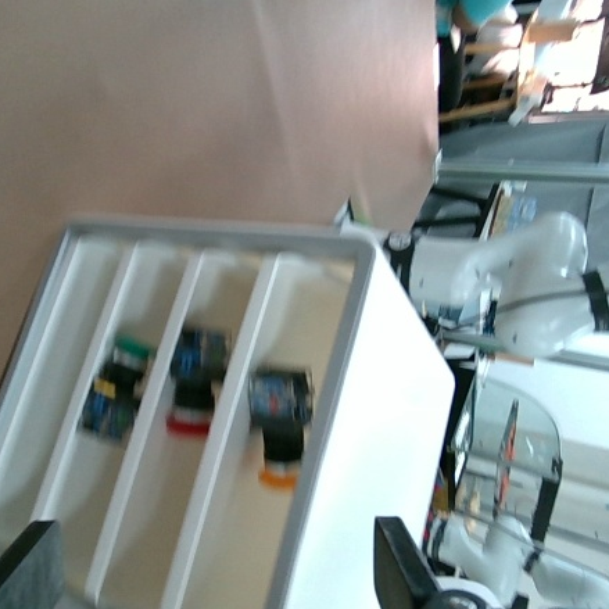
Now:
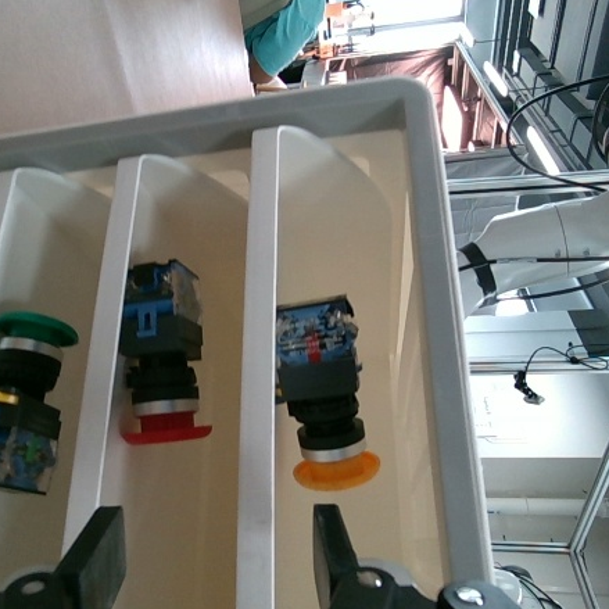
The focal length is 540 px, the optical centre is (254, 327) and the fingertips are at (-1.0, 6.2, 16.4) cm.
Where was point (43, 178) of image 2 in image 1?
[157, 247]
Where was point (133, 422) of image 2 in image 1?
[174, 417]
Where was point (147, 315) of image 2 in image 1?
[187, 361]
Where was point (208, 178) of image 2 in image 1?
[250, 266]
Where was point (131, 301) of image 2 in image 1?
[179, 351]
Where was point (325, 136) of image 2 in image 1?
[317, 258]
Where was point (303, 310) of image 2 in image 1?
[274, 375]
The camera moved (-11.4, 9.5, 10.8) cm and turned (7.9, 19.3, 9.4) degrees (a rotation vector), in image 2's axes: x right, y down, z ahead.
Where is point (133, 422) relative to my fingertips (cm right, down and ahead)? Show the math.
Match in image 1: (174, 417)
Lens distortion: small
Corrected for the turn = (174, 417) rotated by (-7.9, -19.3, -9.4) degrees = (-10, 542)
Parallax in x = -10 - 133 = -143 px
Pixels from centre = -10 - 254 = -264 px
Depth = (focal length × move right - pixels from centre × move ahead) / parallax = (540 × (-11.4) - (-264) × 10.8) / (-143) = (-6156 - (-2851.2)) / (-143) = -3304.8 / (-143) = 23.1 cm
Right of the camera = (x - centre x) × depth / focal length = (133 - 254) × 23.1 / 540 = -5.2 cm
Down from the camera = (y - centre y) × depth / focal length = (422 - 327) × 23.1 / 540 = 4.1 cm
From the fingertips = (right, down, depth) - fingertips = (-5.2, 4.1, 23.1) - (-1.0, 6.2, 16.4) = (-4.2, -2.1, 6.7) cm
Between the fingers? no
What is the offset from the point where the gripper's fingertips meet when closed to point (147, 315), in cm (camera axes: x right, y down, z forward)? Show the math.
Match in image 1: (187, 361)
Lens distortion: small
Corrected for the turn = (187, 361) rotated by (-7.9, -19.3, -9.4) degrees = (-3, 473)
Parallax in y = 473 - 315 = 158 px
Pixels from centre = 473 - 327 = 146 px
Depth = (focal length × move down - pixels from centre × move ahead) / parallax = (540 × 9.5 - 146 × 10.8) / 158 = (5130 - 1576.8) / 158 = 3553.2 / 158 = 22.5 cm
Right of the camera = (x - centre x) × depth / focal length = (147 - 254) × 22.5 / 540 = -4.5 cm
Down from the camera = (y - centre y) × depth / focal length = (315 - 327) × 22.5 / 540 = -0.5 cm
From the fingertips = (right, down, depth) - fingertips = (-4.5, -0.5, 22.5) - (-1.0, 6.2, 16.4) = (-3.5, -6.7, 6.1) cm
Between the fingers? no
